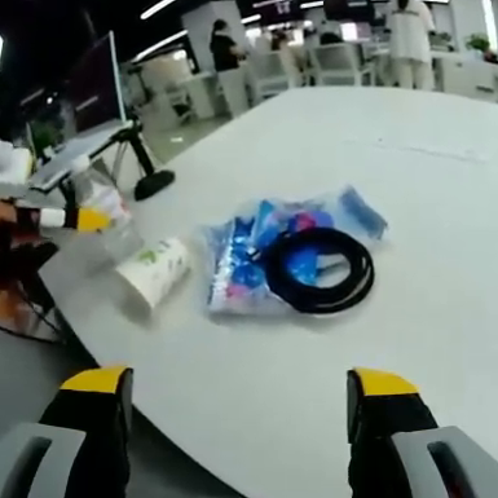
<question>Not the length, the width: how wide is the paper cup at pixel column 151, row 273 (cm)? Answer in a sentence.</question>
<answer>The paper cup at pixel column 151, row 273 is roughly 5.6 cm across.</answer>
